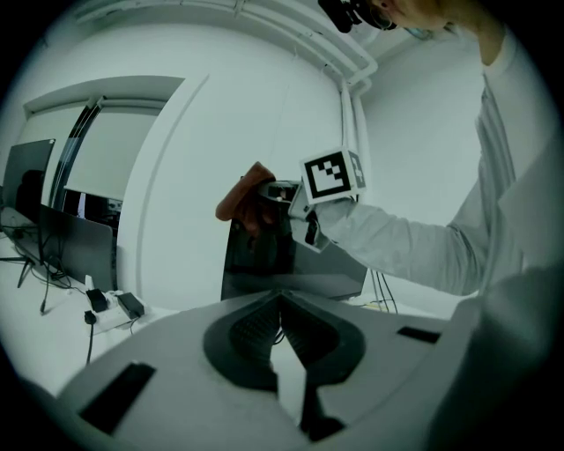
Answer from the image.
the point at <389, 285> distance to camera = 74.1 cm
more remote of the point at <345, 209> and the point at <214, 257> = the point at <214, 257>
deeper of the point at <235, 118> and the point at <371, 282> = the point at <371, 282>
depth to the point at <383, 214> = 17.2 cm
